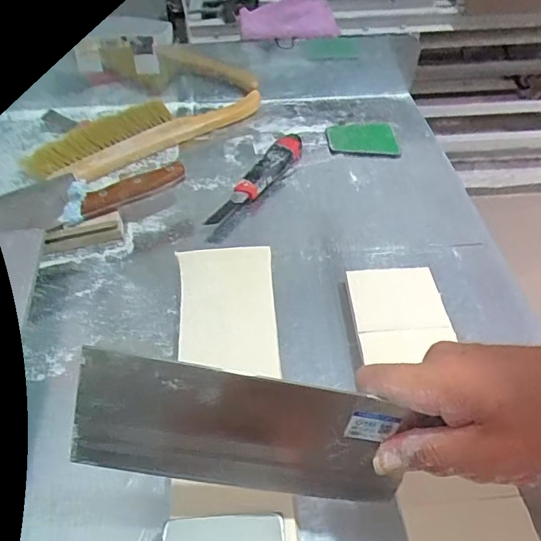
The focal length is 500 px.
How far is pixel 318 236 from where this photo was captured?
0.592 meters

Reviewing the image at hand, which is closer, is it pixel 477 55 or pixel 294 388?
pixel 294 388

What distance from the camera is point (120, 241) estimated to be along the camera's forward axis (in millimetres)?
572

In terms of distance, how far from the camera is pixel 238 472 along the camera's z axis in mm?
315

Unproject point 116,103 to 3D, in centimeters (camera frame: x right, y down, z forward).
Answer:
(-24.4, -26.5, 78.9)

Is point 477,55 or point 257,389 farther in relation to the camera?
point 477,55

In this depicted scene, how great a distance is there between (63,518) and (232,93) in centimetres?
64.1

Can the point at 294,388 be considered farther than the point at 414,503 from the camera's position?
No

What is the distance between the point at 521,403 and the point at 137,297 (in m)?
0.381

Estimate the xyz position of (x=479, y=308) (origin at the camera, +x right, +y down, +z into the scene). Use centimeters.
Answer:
(21.5, 3.9, 51.4)

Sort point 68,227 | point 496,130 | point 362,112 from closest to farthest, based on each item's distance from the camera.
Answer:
point 68,227 < point 362,112 < point 496,130

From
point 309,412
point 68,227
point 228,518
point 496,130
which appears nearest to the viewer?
point 309,412

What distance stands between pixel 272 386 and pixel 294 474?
7.7cm

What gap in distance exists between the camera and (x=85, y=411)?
0.285 meters

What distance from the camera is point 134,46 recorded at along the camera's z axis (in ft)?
2.289

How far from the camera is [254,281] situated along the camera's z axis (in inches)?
20.46

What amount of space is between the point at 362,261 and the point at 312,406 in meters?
0.297

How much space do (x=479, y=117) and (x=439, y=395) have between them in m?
1.930

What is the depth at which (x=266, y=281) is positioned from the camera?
1.712ft

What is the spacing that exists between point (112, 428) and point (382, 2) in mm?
1498

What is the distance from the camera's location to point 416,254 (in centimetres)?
56.7

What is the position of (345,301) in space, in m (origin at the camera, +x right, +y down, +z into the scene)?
(0.079, 0.032, 0.527)

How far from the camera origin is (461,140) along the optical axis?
6.547ft
